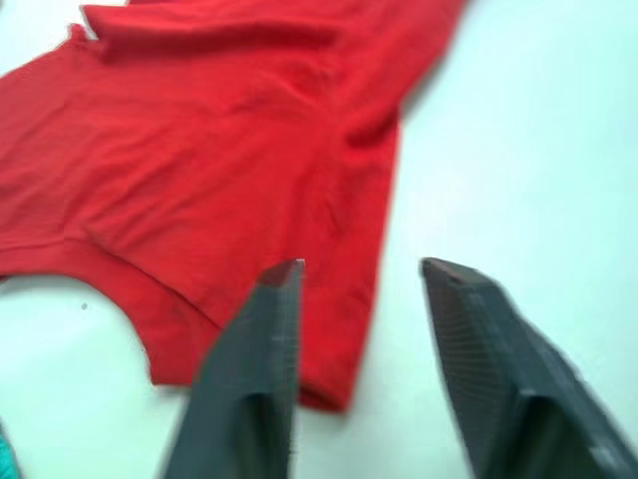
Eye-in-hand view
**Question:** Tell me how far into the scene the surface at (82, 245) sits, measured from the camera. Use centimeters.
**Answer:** approx. 20 centimeters

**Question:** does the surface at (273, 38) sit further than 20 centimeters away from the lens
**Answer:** yes

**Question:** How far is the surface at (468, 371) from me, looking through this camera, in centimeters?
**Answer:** approx. 7 centimeters

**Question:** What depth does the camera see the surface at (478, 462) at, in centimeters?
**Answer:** approx. 7 centimeters

